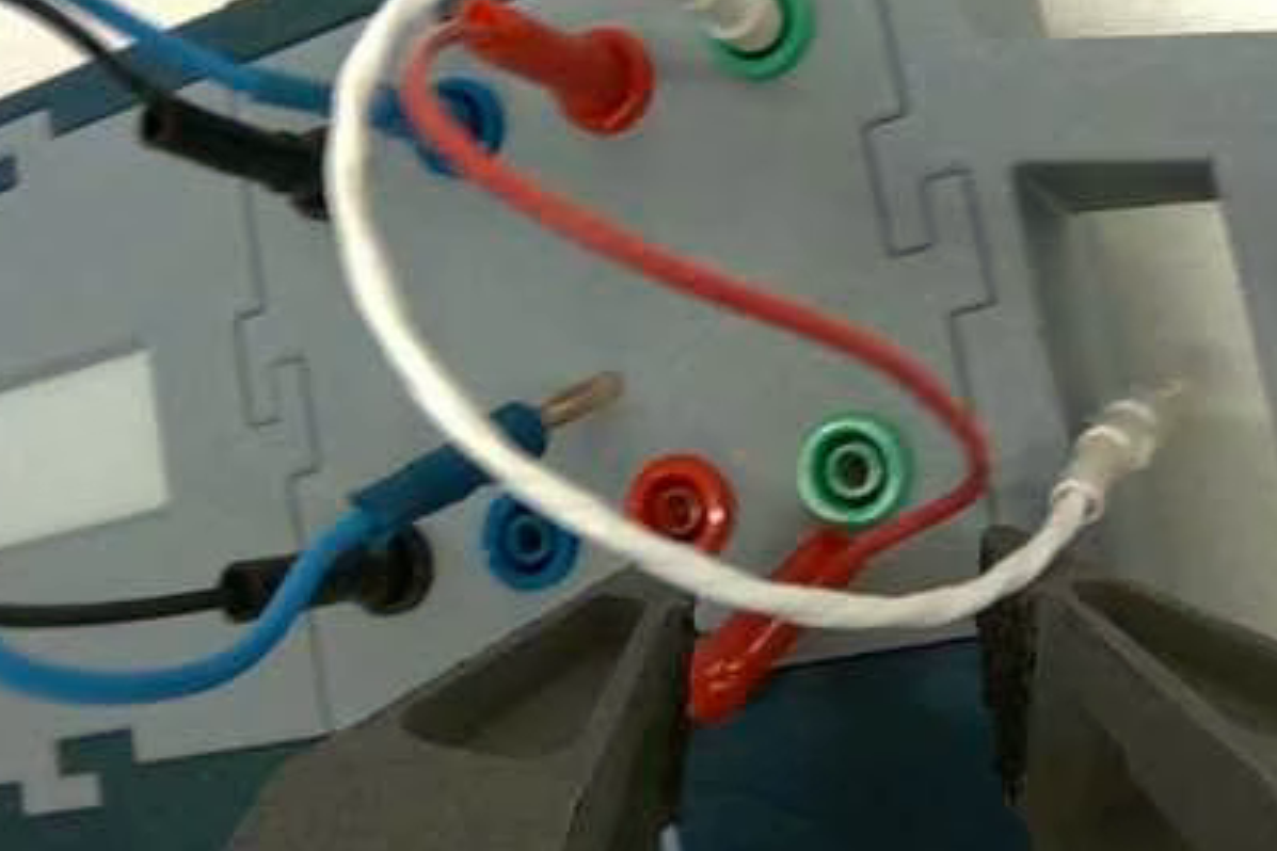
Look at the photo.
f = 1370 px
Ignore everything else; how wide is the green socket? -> 0.5 inches
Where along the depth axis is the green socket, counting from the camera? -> 6.4 inches
